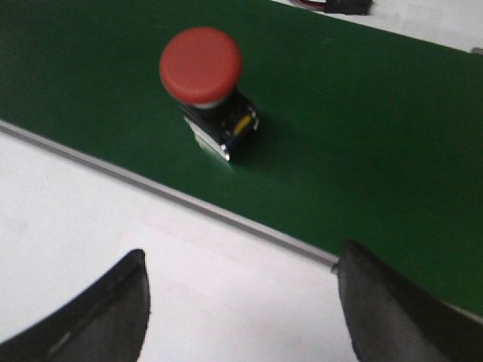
1. Can you tell whether the red button is broader than 2 inches? Write 1 for yes and 0 for no.
0
